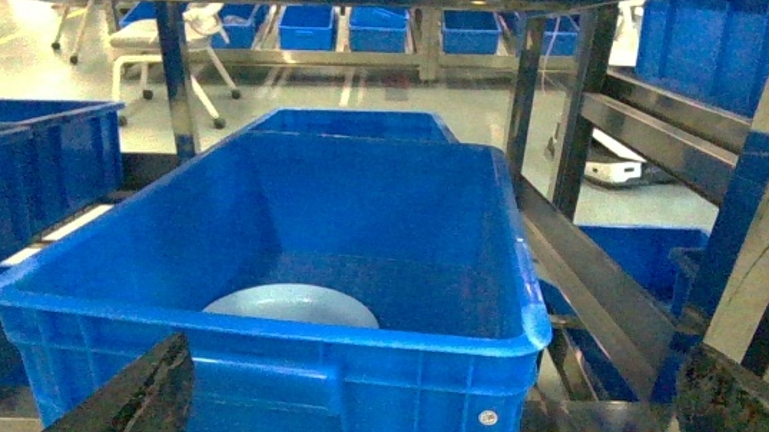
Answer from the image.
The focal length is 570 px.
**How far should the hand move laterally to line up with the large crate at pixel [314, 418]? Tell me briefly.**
Approximately 2.0 inches to the left.

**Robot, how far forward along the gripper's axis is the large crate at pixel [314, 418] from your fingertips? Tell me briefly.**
Around 5.7 inches to go.

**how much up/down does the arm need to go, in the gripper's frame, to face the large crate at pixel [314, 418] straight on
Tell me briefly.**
Looks like 7.2 inches down.

